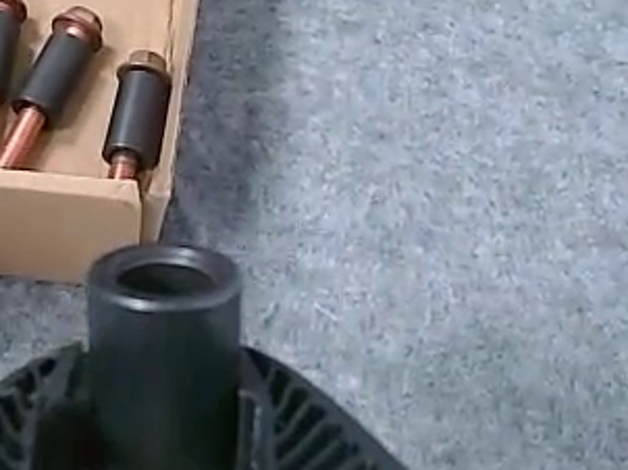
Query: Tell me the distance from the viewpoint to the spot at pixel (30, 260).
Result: About 303 mm.
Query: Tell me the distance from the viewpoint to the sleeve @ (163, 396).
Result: About 123 mm.
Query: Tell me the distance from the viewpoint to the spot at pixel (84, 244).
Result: About 292 mm.
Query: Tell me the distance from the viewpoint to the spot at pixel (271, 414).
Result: About 123 mm.
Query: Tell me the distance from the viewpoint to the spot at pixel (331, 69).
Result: About 372 mm.
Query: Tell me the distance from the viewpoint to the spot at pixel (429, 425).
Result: About 316 mm.
